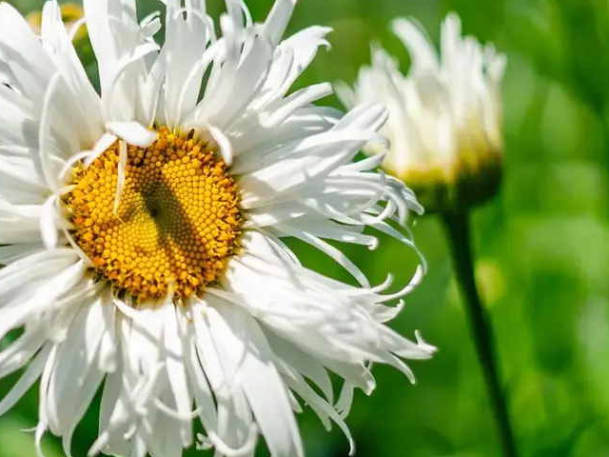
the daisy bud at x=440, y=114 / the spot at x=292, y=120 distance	38 mm
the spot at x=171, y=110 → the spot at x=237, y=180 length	14 mm
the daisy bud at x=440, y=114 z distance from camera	270 mm
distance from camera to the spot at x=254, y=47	235 mm
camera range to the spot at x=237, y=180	250 mm
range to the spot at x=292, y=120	242 mm
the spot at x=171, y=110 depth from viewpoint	246 mm
